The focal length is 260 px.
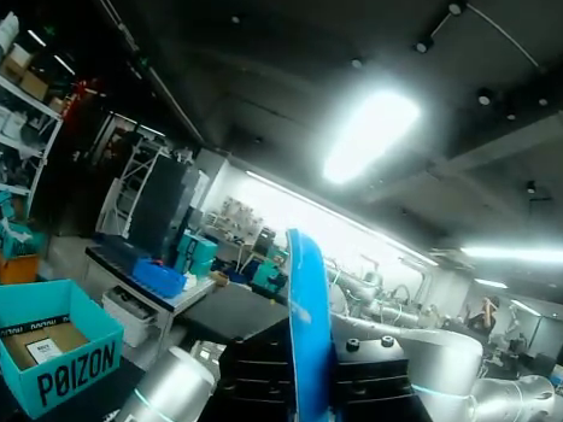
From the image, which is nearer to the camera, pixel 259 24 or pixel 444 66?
pixel 444 66

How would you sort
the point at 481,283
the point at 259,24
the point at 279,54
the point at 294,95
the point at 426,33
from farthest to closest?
the point at 481,283 > the point at 294,95 > the point at 279,54 > the point at 259,24 > the point at 426,33

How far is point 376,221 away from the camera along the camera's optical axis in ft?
14.311

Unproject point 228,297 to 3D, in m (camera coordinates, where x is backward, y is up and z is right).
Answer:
(-1.858, -0.654, -0.421)

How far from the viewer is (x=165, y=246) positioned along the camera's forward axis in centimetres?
173.0

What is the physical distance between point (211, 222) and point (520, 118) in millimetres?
4709

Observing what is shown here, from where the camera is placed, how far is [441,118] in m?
1.840

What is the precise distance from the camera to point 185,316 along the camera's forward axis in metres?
1.197

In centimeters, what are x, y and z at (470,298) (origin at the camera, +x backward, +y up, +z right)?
(-410.8, -187.5, 399.6)

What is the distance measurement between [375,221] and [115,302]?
4136mm

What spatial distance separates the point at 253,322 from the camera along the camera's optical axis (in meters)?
1.567

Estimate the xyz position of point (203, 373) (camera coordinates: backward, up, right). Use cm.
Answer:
(-33.6, -25.5, -13.5)

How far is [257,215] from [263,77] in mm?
2592

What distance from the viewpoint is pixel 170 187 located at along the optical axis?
1.739 metres

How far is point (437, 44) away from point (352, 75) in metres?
0.872

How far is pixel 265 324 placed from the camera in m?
1.612

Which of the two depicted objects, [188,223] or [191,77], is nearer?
[188,223]

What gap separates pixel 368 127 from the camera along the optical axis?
6.300ft

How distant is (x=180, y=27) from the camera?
217.2 centimetres

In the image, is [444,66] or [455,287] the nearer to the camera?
[444,66]

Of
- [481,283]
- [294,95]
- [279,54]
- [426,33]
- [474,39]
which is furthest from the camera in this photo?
[481,283]

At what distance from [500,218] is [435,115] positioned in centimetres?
198.4

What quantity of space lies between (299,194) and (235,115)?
5.903 feet
